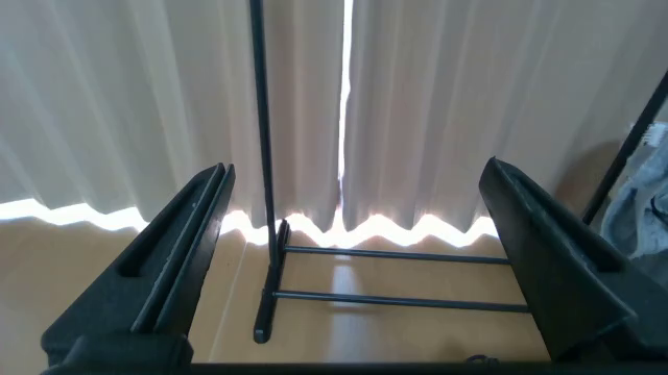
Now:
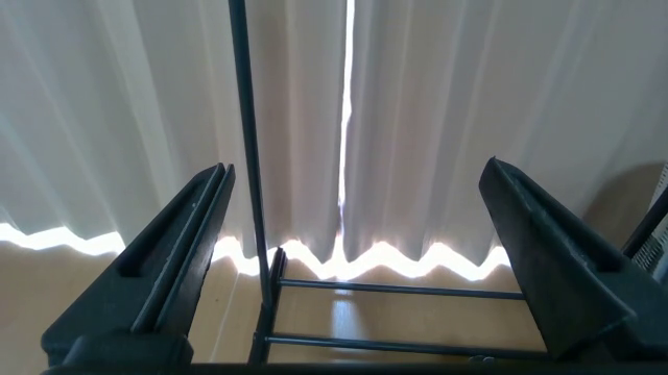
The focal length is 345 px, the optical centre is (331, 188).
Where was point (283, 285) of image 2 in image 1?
[288, 251]
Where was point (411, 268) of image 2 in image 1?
[404, 236]
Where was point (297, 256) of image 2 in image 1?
[300, 228]
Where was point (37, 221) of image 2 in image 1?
[60, 197]
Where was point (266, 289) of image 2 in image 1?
[274, 252]
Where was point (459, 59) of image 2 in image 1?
[443, 43]
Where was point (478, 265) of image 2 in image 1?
[464, 232]
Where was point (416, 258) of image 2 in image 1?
[409, 228]
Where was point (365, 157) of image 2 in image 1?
[362, 133]
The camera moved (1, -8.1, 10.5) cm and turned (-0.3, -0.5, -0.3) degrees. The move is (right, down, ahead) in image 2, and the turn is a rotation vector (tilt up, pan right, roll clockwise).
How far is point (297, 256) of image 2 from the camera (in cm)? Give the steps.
Same point in image 1: (300, 228)
Lens distortion: small
Without the rotation = (300, 228) rotated by (0.3, 0.5, 0.3) degrees = (303, 226)
Disparity in y = 226 − 256 = -30 px
Pixels from centre = 226 − 188 = 38 px
Depth = (focal length × move down − pixels from centre × move ahead) / disparity = (345 × (-8.1) − 38 × 10.5) / (-30) = (-2794.5 − 399) / (-30) = -3193.5 / (-30) = 106.5 cm
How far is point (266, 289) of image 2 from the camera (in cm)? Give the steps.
Same point in image 1: (274, 252)
Lens distortion: small
Without the rotation = (274, 252) rotated by (0.3, 0.5, 0.3) degrees = (277, 250)
Disparity in y = 250 − 289 = -39 px
Pixels from centre = 250 − 188 = 62 px
Depth = (focal length × move down − pixels from centre × move ahead) / disparity = (345 × (-8.1) − 62 × 10.5) / (-39) = (-2794.5 − 651) / (-39) = -3445.5 / (-39) = 88.3 cm
